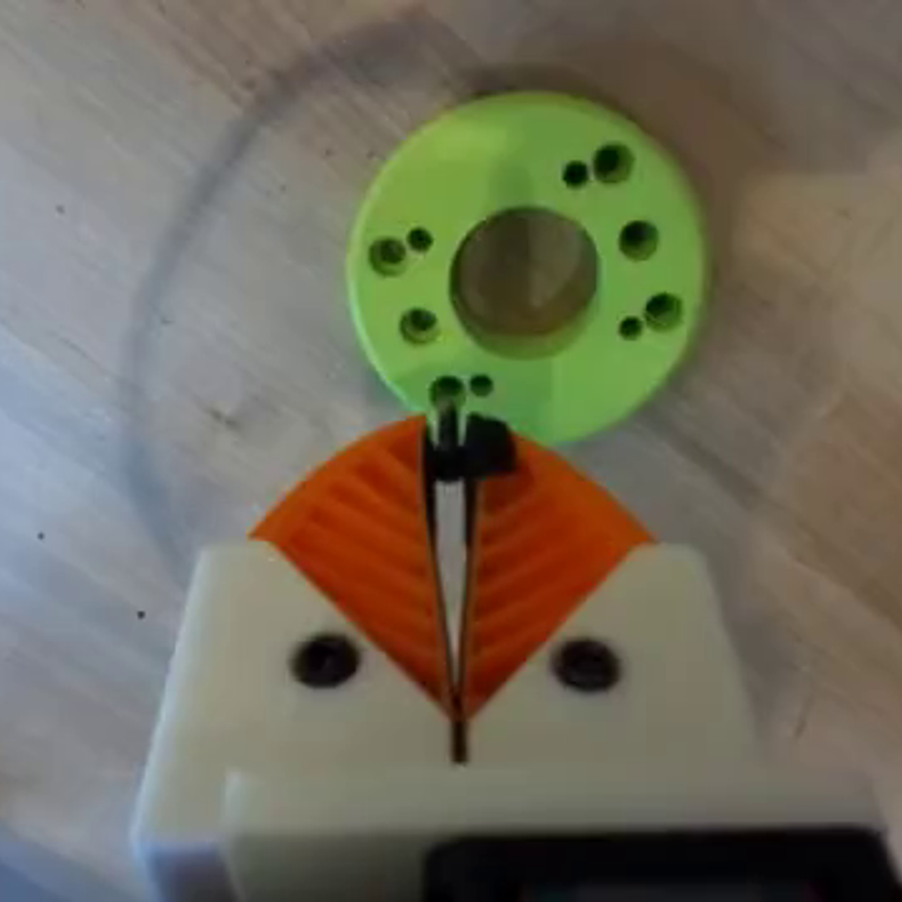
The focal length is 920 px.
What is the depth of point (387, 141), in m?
0.24
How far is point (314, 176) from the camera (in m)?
0.24
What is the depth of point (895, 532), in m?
0.27
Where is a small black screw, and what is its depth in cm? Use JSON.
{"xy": [329, 652], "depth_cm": 14.2}
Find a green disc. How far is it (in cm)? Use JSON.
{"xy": [534, 159], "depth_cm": 21.9}
